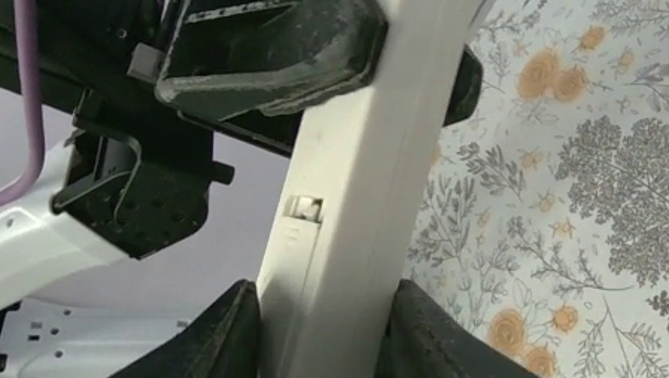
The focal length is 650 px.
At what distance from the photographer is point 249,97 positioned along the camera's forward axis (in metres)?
0.163

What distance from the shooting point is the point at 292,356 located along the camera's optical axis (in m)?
0.126

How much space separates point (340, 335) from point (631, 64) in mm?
416

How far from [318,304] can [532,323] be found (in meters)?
0.380

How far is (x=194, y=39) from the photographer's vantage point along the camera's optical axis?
0.611 ft

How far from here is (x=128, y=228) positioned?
0.325m

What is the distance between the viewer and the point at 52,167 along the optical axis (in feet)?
1.125

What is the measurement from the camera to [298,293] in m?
0.130

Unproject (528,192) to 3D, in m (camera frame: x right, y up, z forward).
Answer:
(0.154, -0.003, 0.515)

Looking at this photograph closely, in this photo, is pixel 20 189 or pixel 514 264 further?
pixel 514 264

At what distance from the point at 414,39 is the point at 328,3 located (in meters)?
0.021

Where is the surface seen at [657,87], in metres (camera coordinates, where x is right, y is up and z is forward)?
(0.220, 0.069, 0.440)

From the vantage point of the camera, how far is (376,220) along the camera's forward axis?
0.131m

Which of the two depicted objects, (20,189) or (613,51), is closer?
(20,189)

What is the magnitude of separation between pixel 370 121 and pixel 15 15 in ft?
0.568

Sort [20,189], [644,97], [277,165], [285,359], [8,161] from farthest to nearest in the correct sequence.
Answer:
[277,165] > [8,161] > [644,97] > [20,189] > [285,359]

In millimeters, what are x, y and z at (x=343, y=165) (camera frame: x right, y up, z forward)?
(2, 5, 131)

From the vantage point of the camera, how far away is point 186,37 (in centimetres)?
18.6

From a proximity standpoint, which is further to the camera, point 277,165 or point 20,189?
point 277,165

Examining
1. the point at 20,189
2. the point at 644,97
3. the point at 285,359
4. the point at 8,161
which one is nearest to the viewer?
the point at 285,359

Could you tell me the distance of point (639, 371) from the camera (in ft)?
1.266

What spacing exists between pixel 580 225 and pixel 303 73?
0.371 meters
